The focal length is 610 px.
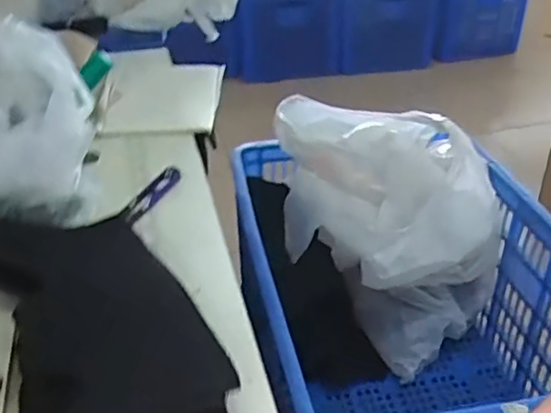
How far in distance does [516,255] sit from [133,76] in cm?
59.3

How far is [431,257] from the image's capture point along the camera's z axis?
0.827 metres

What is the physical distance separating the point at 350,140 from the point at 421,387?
0.399m

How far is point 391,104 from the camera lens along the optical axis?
2.582 meters

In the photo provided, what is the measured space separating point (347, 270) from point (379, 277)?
10.3 centimetres

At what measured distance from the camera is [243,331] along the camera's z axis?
16.38 inches

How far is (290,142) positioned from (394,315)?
0.315 meters

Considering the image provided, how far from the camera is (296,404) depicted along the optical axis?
22.81 inches

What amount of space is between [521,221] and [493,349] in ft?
0.798

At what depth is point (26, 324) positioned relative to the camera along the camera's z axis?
372 millimetres

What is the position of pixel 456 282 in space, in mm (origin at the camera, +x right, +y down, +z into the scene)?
(279, 117, 935)

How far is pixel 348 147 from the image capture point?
88.8cm

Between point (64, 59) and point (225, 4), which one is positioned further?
point (225, 4)

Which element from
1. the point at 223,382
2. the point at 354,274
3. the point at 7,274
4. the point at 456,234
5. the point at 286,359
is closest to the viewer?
the point at 223,382

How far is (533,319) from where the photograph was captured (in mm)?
865

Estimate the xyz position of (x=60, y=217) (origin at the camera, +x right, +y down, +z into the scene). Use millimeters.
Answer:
(-169, 9, 478)

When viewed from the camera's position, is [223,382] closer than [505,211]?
Yes

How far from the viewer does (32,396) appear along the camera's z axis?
34.6 centimetres

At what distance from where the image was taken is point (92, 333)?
1.225 ft

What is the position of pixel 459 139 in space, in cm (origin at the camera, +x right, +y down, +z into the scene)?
(27.2, -9.8, 88.9)

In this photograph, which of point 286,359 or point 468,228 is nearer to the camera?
point 286,359

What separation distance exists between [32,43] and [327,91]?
1.926 metres

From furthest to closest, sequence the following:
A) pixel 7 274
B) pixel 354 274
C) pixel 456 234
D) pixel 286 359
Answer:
pixel 354 274
pixel 456 234
pixel 286 359
pixel 7 274
